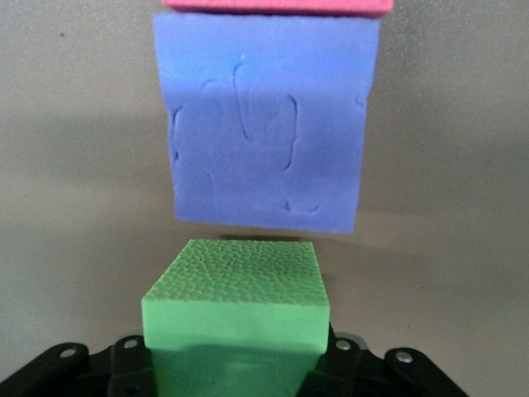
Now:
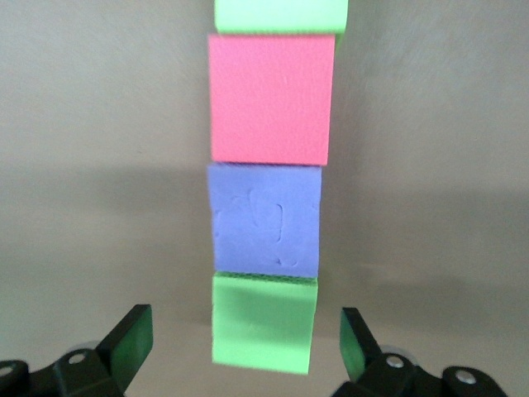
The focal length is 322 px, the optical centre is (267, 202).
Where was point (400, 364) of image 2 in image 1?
on the gripper
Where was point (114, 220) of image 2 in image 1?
[35, 150]
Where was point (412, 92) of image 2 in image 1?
out of view
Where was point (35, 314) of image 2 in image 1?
out of view
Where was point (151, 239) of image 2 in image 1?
[93, 179]
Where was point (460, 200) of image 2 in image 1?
out of view
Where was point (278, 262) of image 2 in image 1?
[286, 207]
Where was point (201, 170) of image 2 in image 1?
hidden
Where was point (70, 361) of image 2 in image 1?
on the gripper
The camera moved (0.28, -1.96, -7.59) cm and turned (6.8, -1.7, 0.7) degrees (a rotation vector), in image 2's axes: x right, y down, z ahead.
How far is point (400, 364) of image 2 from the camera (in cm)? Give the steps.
In image 1: it moves with the camera, so can't triangulate
Depth: about 10.2 cm
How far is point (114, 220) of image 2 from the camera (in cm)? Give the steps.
In image 1: (35, 150)
Lens distortion: small
With the camera's turn undone = (35, 150) rotated by (-6.8, 1.7, -0.7) degrees = (51, 192)
Disparity in x = 51 - 114 = -63 px
Pixels from centre = 51 - 267 = -216 px
Depth = (focal length * move right - pixels from centre * move ahead) / disparity = (322 * 0.28 - (-216) * (-7.59)) / (-63) = (90.16 - 1639.44) / (-63) = -1549.28 / (-63) = 24.6 cm
